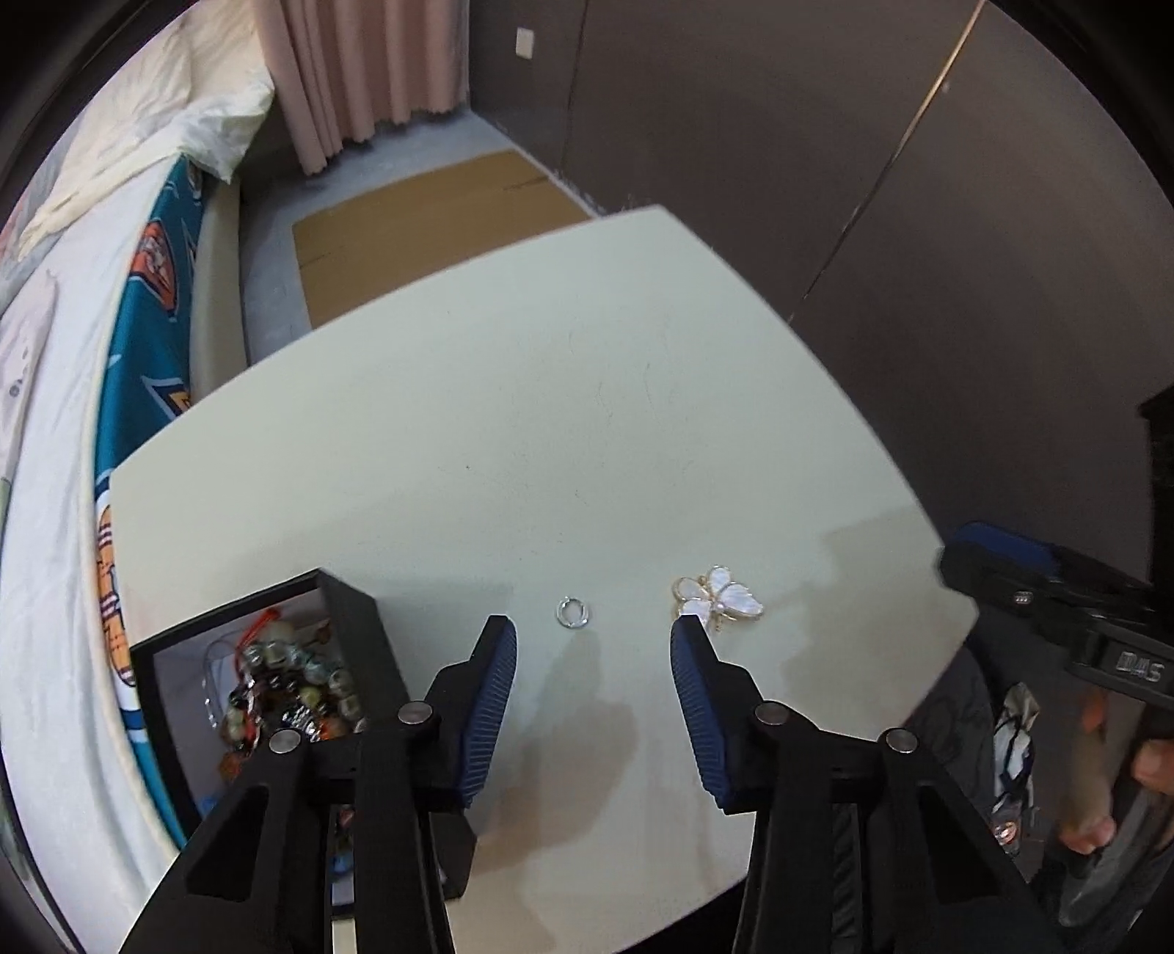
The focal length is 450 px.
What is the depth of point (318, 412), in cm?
20.2
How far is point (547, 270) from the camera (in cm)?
24.8
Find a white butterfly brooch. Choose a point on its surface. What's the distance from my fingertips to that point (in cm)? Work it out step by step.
Where the fingertips would meet: pixel (589, 627), depth ~ 13.1 cm
White butterfly brooch: pixel (711, 597), depth ~ 19.4 cm
Ahead = object depth - fingertip depth = 19.4 - 13.1 = 6.3 cm
Right of the fingertips ~ 5.4 cm
Down from the fingertips ~ 0.4 cm
Total distance = sqrt(ahead**2 + right**2 + down**2) = sqrt(6.3**2 + 5.4**2 + 0.4**2) = 8.3 cm
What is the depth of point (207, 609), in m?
0.161
